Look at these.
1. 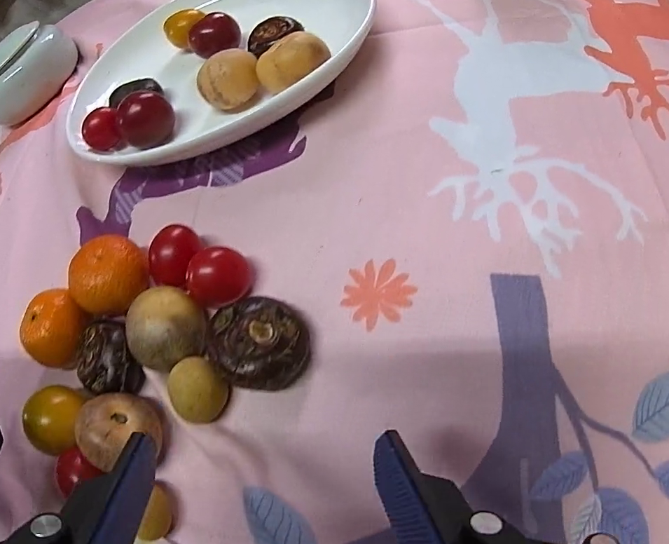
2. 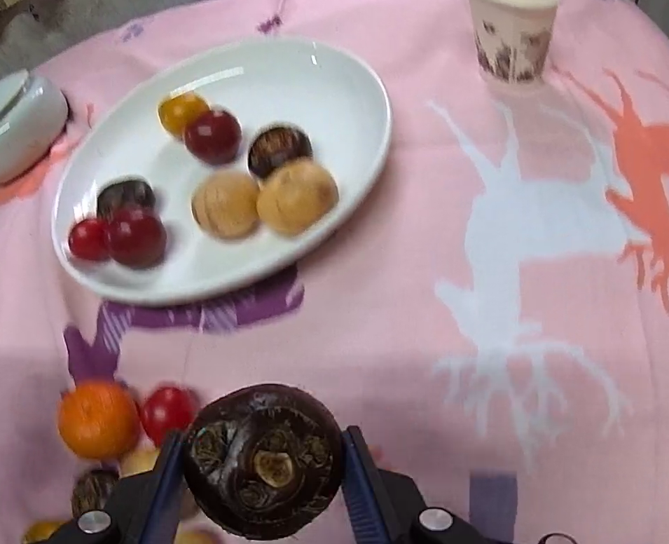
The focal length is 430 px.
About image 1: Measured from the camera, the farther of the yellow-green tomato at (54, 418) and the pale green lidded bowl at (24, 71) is the pale green lidded bowl.
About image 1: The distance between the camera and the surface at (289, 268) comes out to 0.208 metres.
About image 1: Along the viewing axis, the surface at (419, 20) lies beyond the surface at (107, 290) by 0.080 metres.
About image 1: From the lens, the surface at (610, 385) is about 0.148 metres away.
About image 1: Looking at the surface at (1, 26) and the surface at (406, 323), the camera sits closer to the surface at (406, 323).
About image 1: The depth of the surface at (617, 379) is 0.148 metres.
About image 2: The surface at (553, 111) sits 0.273 metres from the camera.
